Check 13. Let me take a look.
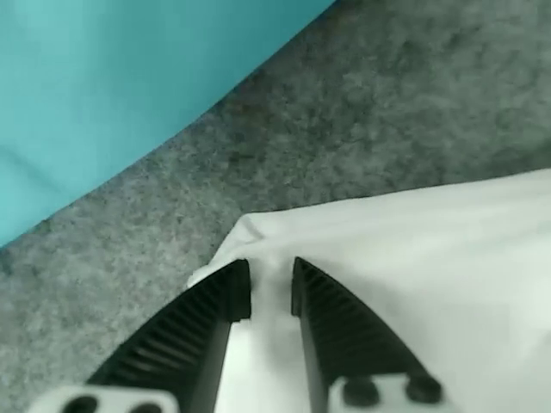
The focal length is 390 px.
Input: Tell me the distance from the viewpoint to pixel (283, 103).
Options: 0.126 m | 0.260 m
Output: 0.126 m
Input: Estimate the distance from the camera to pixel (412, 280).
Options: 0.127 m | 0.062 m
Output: 0.127 m
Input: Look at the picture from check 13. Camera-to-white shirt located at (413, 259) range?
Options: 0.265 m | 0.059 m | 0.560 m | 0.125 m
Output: 0.125 m
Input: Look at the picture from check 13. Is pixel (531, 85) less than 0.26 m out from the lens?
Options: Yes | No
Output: Yes
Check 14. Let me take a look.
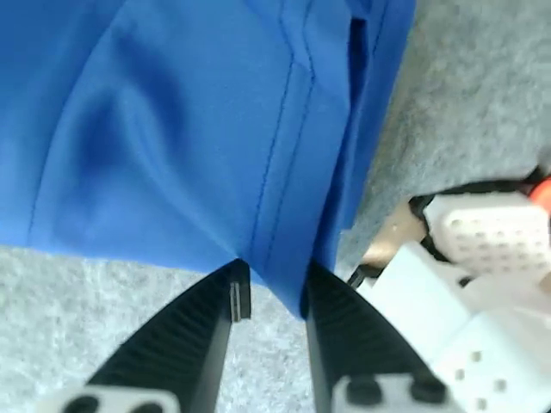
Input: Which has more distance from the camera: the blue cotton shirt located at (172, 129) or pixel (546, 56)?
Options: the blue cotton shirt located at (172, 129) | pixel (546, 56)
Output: pixel (546, 56)
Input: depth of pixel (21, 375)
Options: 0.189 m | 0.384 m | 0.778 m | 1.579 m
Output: 0.189 m
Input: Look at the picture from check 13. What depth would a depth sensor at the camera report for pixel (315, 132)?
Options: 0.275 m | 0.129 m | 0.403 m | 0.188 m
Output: 0.129 m
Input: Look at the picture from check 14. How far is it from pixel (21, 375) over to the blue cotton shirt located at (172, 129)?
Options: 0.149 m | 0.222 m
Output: 0.149 m
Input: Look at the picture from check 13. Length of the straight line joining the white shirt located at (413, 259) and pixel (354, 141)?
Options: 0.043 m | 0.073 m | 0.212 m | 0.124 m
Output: 0.043 m
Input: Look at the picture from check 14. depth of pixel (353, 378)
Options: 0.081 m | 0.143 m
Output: 0.081 m
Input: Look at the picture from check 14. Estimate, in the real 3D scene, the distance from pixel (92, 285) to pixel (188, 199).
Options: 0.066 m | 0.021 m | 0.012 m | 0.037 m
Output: 0.066 m
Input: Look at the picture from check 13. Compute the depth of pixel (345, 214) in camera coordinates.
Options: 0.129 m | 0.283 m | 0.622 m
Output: 0.129 m
